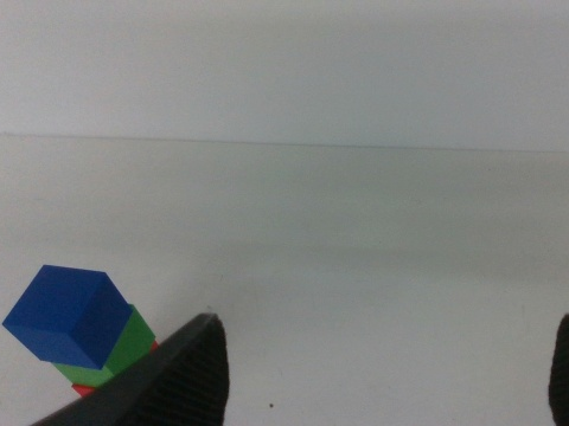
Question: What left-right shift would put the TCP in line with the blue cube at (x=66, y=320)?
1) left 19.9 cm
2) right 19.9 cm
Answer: 1)

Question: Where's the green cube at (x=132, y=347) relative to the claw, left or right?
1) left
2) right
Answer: 1)

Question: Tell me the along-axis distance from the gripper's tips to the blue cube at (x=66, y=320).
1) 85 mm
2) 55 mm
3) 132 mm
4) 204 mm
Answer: 4)

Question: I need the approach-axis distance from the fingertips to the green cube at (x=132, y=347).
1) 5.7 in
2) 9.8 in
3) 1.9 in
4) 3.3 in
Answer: 2)

